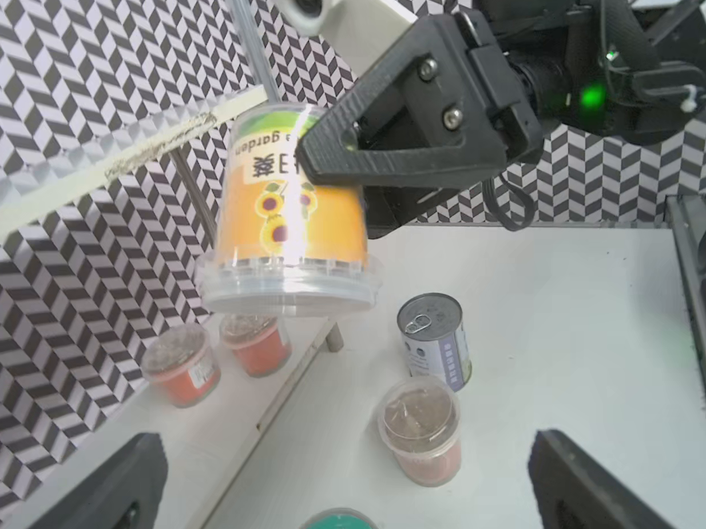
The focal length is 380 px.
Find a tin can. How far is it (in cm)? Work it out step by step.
Pixel: (436, 340)
Edge pixels: (405, 347), (465, 338)
Size in pixels = √((465 − 405)² + (347 − 338)²) = 61 px
True size ≈ 6.4 cm
Distance from the camera = focal length × true size / size in pixels = 380 × 6.4 / 61 = 39.9 cm
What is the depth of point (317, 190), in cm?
13.6
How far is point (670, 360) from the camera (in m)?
0.39
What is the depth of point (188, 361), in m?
0.44
